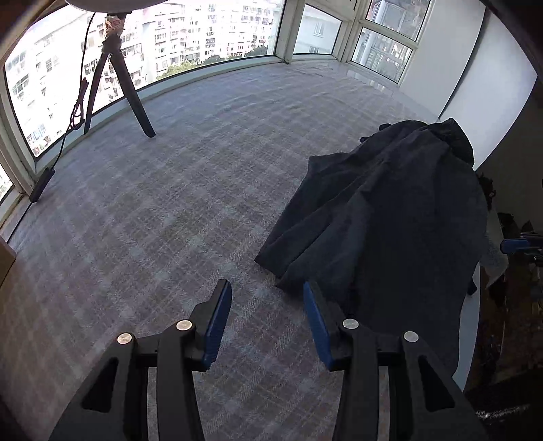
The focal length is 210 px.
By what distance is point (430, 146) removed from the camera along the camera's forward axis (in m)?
0.226

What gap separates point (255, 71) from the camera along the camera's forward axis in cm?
48.9

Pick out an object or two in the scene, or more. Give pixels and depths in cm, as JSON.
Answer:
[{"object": "pale pink-and-grey plaid cloth", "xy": [152, 221], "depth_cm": 19.4}]

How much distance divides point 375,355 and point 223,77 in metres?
0.601

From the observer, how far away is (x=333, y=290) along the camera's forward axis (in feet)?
0.497

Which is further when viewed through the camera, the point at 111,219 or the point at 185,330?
the point at 111,219

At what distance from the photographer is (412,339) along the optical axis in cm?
6.1

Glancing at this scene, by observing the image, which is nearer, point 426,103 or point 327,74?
point 327,74

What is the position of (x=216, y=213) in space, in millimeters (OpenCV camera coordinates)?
(-54, -18, 211)

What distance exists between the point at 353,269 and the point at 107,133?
425mm

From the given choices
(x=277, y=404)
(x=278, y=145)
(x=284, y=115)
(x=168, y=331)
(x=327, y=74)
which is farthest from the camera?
(x=327, y=74)

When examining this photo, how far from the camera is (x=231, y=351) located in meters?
0.147

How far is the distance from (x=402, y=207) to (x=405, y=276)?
0.084m

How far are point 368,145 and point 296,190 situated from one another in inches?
5.47

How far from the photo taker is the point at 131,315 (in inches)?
5.66

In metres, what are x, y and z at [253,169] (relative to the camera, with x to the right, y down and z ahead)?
(-0.019, -0.076, 0.252)

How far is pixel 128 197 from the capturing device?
0.204 m

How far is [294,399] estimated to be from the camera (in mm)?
131
